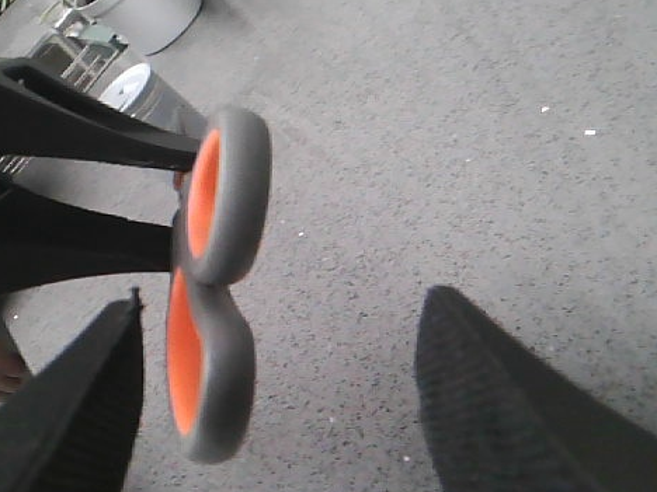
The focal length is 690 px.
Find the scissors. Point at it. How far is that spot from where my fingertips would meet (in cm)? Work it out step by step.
Where the fingertips would meet: at (285, 342), depth ≈ 11.7 cm
Scissors: at (225, 192), depth ≈ 14.1 cm
Ahead = object depth − fingertip depth = 14.1 − 11.7 = 2.4 cm
Right of the fingertips ≈ -1.2 cm
Down from the fingertips ≈ -2.4 cm
Straight-line distance = √(ahead² + right² + down²) = √(2.4² + (-1.2)² + (-2.4)²) = 3.6 cm
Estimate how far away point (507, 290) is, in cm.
43.4
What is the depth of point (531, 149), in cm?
49.7
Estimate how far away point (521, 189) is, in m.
0.479
